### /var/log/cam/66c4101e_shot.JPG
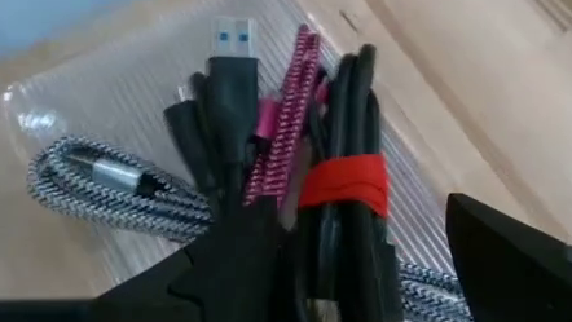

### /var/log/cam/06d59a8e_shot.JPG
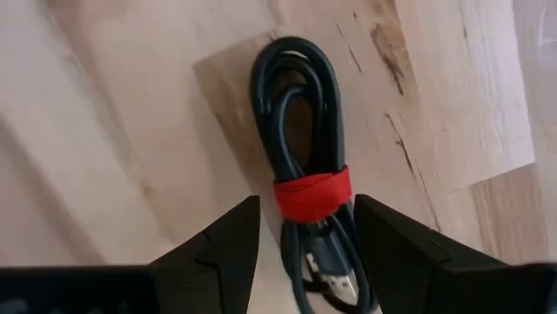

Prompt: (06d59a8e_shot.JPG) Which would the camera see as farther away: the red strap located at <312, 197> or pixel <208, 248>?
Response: red strap located at <312, 197>

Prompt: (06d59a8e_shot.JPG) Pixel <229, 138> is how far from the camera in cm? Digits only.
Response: 13.0

